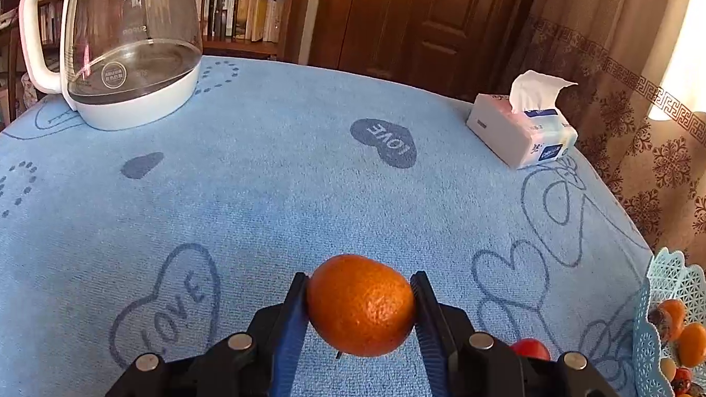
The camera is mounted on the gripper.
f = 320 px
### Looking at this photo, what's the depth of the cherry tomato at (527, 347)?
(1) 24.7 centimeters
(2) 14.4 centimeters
2

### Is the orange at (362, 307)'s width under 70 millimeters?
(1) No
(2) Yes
2

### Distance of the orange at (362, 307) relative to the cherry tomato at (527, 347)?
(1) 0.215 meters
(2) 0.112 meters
2

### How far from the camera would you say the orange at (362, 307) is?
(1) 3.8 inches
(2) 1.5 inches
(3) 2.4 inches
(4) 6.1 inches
1

